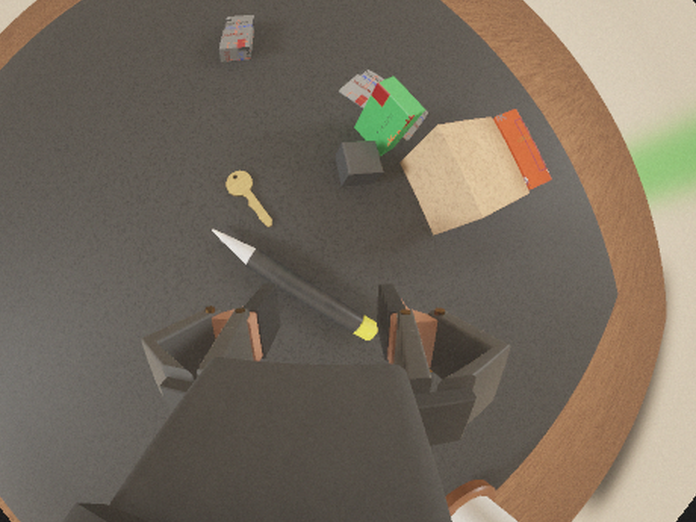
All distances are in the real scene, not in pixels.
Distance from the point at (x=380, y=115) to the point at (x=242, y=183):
122 millimetres
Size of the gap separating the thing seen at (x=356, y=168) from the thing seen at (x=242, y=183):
63 millimetres
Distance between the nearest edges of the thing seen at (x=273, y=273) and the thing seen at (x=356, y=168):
80 millimetres
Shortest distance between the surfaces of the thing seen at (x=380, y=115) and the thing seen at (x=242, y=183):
105 millimetres
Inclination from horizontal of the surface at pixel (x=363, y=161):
0 degrees
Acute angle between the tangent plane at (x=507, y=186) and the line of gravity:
90 degrees
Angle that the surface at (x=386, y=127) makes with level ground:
90 degrees
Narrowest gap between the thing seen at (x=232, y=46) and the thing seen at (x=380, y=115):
137 millimetres
